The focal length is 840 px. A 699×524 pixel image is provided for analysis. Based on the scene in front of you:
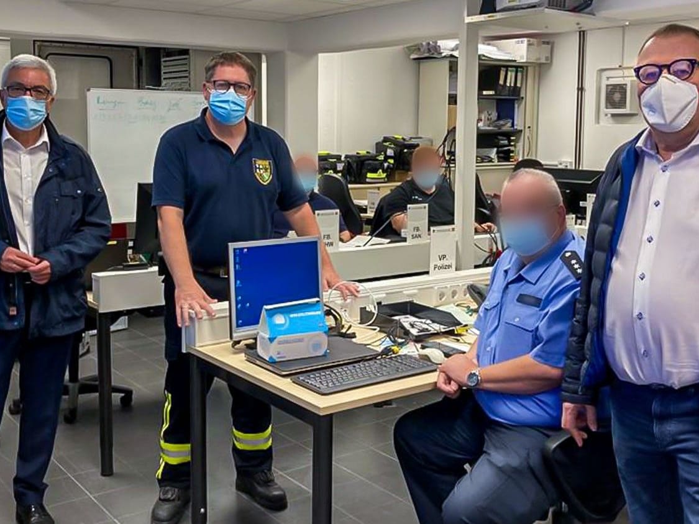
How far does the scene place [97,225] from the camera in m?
2.95

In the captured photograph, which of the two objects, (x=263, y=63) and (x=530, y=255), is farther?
(x=263, y=63)

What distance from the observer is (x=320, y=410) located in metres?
2.19

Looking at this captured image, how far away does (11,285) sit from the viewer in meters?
2.75

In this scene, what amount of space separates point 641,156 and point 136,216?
2.79 metres

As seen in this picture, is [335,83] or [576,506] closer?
[576,506]

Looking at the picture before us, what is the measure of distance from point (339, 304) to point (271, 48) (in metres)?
3.92

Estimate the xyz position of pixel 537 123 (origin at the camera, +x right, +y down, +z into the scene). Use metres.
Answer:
(1.98, -1.47, 8.78)

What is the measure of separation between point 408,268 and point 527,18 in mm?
1517

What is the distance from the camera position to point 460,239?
16.7ft

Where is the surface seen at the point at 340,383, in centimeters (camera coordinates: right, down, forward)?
(-2, 34, 232)

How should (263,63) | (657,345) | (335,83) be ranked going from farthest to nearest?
(335,83)
(263,63)
(657,345)

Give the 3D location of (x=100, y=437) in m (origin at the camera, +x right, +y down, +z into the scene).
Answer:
(-1.03, 0.73, 3.50)

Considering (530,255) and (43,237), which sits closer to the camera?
(530,255)

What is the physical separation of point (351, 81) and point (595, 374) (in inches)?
265

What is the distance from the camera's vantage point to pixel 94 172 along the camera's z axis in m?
2.96

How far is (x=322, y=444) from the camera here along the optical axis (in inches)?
88.1

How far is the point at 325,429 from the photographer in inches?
87.7

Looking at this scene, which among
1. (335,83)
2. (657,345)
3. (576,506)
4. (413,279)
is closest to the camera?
(657,345)

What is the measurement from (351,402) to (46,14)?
13.6 feet

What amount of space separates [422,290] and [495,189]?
5669mm

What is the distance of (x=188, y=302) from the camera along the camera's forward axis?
2.67m

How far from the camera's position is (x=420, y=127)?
883cm
